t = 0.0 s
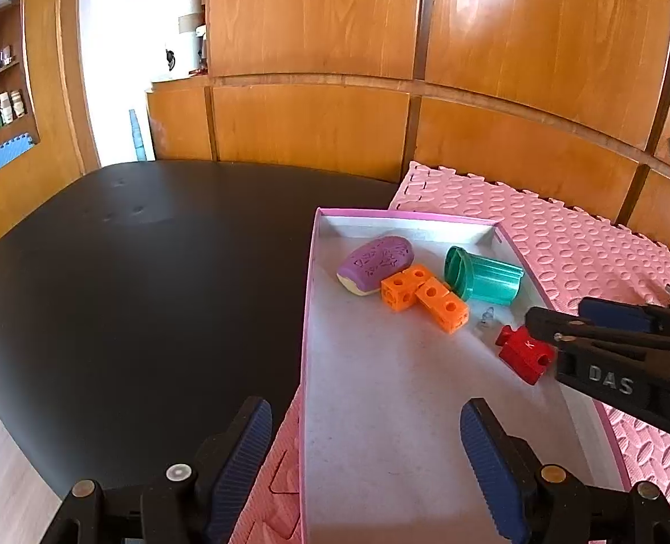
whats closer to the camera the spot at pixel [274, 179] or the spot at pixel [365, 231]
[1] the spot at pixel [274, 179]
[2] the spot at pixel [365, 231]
2
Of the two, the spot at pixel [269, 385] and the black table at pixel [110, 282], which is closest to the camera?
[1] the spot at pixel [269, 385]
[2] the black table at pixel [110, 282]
1
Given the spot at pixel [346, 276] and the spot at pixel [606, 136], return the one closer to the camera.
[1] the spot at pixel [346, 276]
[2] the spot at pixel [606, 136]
1
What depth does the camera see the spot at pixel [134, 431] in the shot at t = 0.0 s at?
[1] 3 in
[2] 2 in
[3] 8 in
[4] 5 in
3
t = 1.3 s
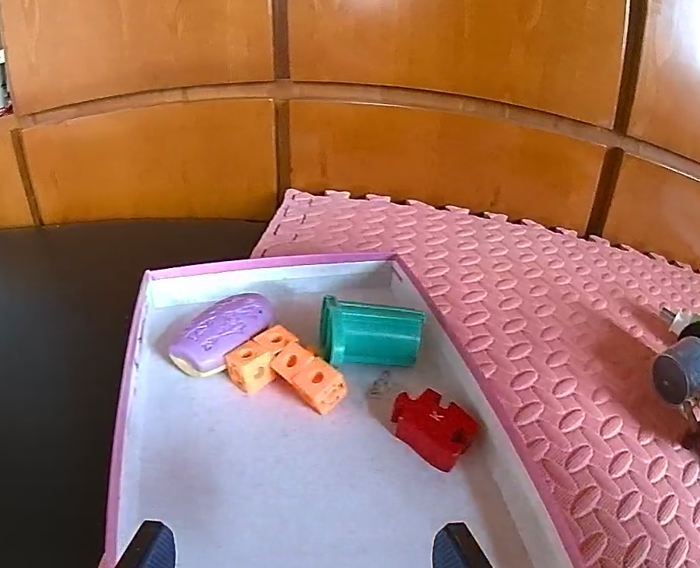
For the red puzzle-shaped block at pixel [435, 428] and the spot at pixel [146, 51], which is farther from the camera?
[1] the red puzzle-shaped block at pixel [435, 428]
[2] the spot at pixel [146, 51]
2
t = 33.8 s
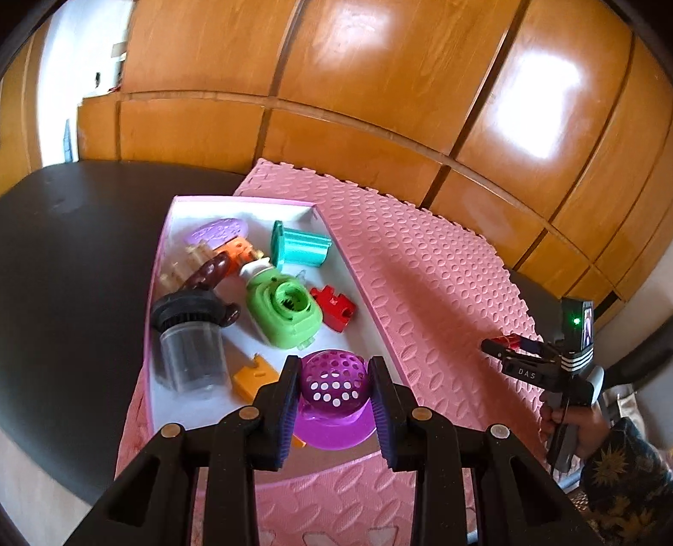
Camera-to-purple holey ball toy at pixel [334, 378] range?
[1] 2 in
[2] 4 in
2
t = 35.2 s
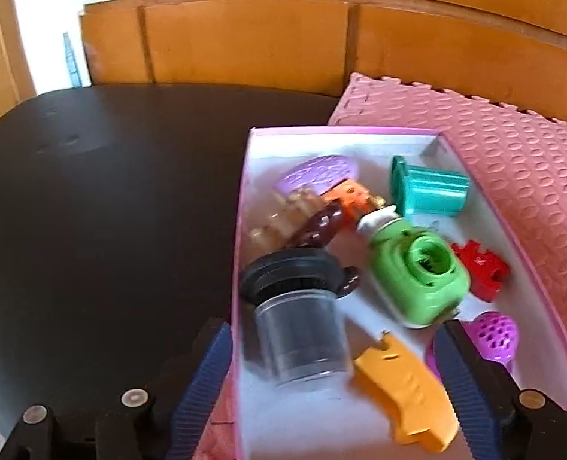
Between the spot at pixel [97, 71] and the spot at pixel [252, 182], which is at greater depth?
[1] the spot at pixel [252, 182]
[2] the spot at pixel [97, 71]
2
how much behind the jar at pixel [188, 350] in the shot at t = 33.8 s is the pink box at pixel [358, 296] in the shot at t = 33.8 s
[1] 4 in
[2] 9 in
1
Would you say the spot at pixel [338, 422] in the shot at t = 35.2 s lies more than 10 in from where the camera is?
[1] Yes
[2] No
2
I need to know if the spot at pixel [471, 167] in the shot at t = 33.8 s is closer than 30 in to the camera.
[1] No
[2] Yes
2
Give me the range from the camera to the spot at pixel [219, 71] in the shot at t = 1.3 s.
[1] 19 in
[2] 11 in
1
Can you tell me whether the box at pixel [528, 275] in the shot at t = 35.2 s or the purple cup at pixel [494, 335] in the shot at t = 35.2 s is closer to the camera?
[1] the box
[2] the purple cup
2
